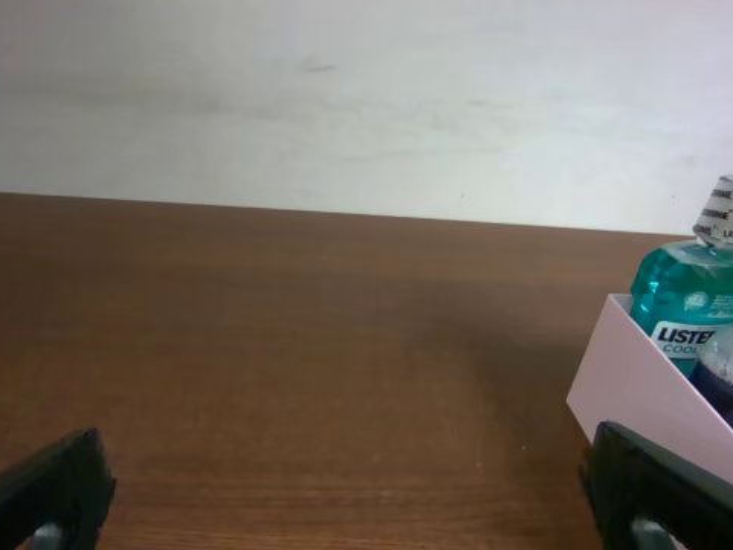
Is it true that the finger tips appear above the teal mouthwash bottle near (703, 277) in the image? No.
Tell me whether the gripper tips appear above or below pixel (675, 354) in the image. The gripper tips appear below pixel (675, 354) in the image.
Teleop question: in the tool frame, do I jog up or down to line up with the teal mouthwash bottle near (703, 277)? The gripper should go down.
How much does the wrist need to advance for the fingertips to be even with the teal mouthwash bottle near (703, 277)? 170 millimeters or so.
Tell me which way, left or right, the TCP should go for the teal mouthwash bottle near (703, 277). Hmm, right.
